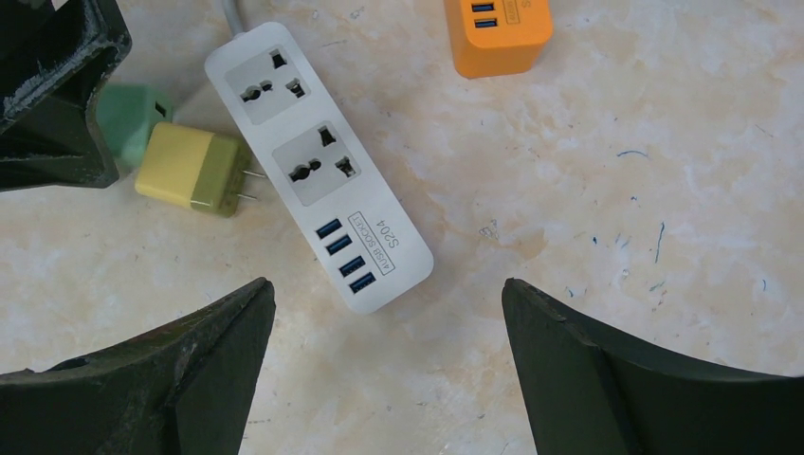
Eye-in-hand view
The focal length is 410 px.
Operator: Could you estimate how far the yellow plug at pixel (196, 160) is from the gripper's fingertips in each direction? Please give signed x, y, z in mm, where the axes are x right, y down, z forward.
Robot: -100, -56, 58
